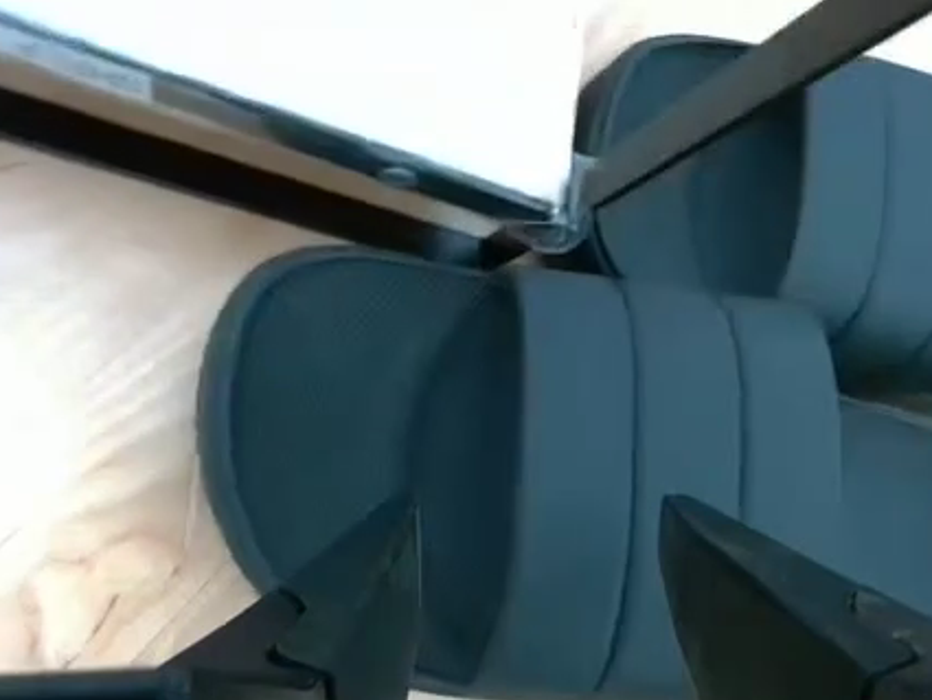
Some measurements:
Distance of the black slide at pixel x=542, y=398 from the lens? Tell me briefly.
About 133 millimeters.
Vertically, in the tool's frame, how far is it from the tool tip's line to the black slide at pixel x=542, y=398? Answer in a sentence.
Shift 9 millimeters up to line up.
